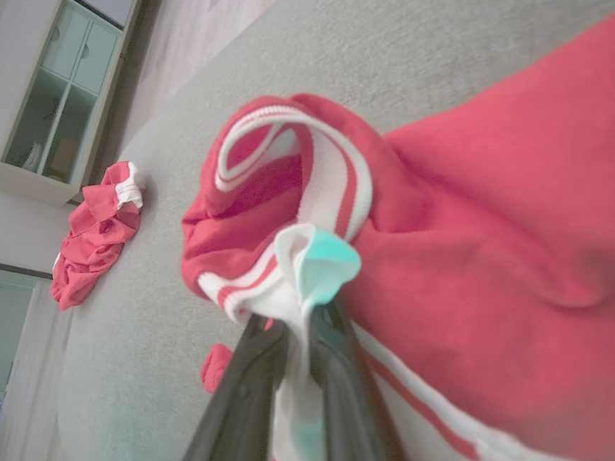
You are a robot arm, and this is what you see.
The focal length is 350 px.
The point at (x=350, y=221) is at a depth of 100 millimetres.
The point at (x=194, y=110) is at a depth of 352 millimetres.
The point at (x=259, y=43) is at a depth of 296 millimetres.
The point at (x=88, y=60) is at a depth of 1902 millimetres.
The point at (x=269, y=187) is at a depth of 108 millimetres.
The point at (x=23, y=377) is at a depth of 2069 millimetres.
